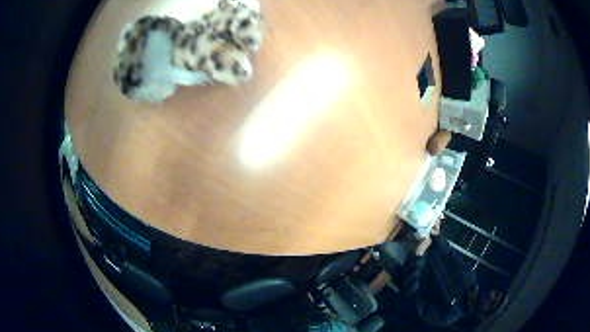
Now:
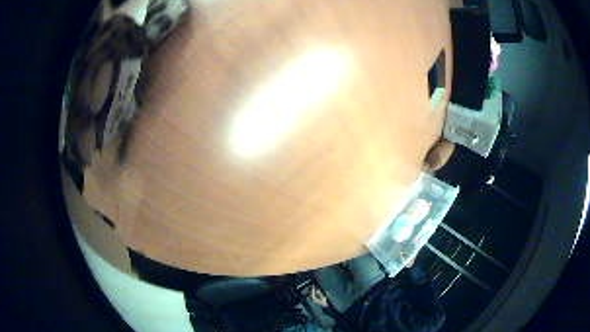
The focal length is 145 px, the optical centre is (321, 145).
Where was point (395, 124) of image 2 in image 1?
[395, 118]
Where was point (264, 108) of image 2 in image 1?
[318, 113]
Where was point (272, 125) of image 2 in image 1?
[322, 123]
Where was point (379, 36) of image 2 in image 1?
[378, 59]
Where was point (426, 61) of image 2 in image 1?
[415, 65]
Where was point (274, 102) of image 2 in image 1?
[323, 109]
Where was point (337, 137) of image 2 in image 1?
[357, 130]
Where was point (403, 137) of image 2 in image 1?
[403, 129]
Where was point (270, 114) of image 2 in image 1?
[321, 116]
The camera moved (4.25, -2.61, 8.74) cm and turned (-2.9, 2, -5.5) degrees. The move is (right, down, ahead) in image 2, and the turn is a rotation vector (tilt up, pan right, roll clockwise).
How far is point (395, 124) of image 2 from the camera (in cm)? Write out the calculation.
Match in image 1: (395, 118)
Lens distortion: too large to triangulate
Depth by eye ≈ 25.3 cm
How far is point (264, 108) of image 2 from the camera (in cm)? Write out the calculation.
Match in image 1: (318, 113)
Lens distortion: small
Without the rotation = (318, 113) rotated by (2.9, -2, 5.5) degrees = (316, 105)
Shift in x = 316 − 264 = 52 px
Pixels from centre = 316 − 321 = -5 px
Depth = (focal length × move right − pixels from centre × move ahead) ÷ shift = (145 × 4.25 − (-5) × 8.74) ÷ 52 = (616.25 − (-43.7)) ÷ 52 = 659.95 ÷ 52 = 12.7 cm
